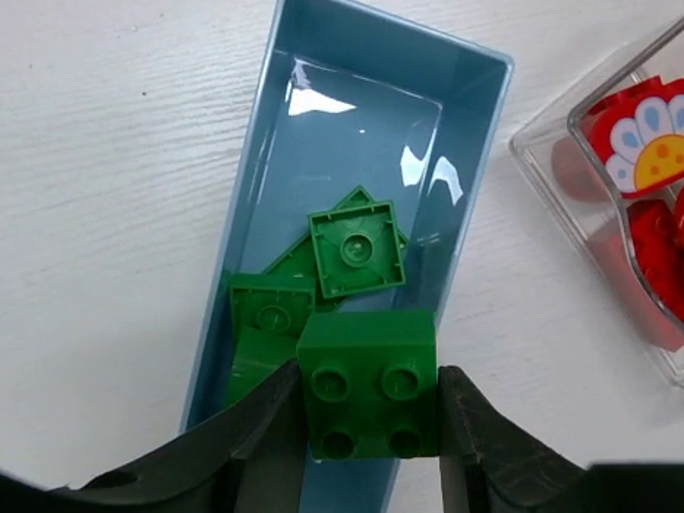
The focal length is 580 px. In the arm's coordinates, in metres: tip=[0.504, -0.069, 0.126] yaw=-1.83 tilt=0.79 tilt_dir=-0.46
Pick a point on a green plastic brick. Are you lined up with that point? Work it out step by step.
Green plastic brick: pixel (368, 365)
Spot straight below the gripper: (374, 376)
Offset right in the image ≈ -0.004 m
Offset up in the image ≈ 0.007 m
Image right, in the arm's axes = (cos(yaw), sin(yaw)) = (cos(-1.83), sin(-1.83)) = (-0.256, -0.967)
Image up, in the arm's axes = (-sin(yaw), cos(yaw)) = (0.967, -0.256)
Move = offset right × image right + offset up × image up = -0.004 × (-0.256, -0.967) + 0.007 × (0.967, -0.256) = (0.008, 0.002) m
Goal = tip + move = (0.504, -0.069) + (0.008, 0.002) = (0.512, -0.067) m
Distance to move = √(0.008² + 0.002²) = 0.008 m
Lined up (within 0.02 m)? 0.008 < 0.02, so yes
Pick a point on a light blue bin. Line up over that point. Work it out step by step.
Light blue bin: pixel (381, 101)
Spot straight below the gripper: (374, 376)
Offset right in the image ≈ 0.020 m
Offset up in the image ≈ 0.093 m
Image right, in the arm's axes = (cos(yaw), sin(yaw)) = (cos(-1.83), sin(-1.83)) = (-0.256, -0.967)
Image up, in the arm's axes = (-sin(yaw), cos(yaw)) = (0.967, -0.256)
Move = offset right × image right + offset up × image up = 0.020 × (-0.256, -0.967) + 0.093 × (0.967, -0.256) = (0.085, -0.043) m
Goal = tip + move = (0.504, -0.069) + (0.085, -0.043) = (0.589, -0.112) m
Distance to move = √(0.085² + (-0.043)²) = 0.095 m
Lined up to begin with (within 0.02 m)? 0.095 ≥ 0.02, so no
